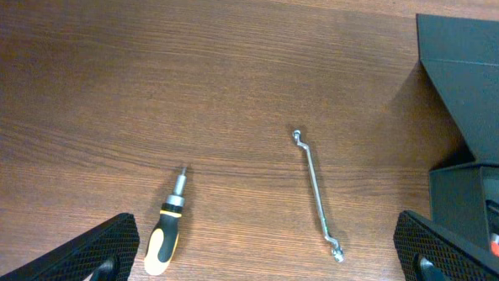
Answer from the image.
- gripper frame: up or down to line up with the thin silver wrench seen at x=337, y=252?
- It's down.
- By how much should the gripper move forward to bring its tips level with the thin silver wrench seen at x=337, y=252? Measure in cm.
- Approx. 15.1 cm.
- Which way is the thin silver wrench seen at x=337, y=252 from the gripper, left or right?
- Hmm, right.
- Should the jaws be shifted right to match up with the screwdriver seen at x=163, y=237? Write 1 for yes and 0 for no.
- 0
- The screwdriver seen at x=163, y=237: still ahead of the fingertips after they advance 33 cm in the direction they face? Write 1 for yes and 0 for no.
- 0
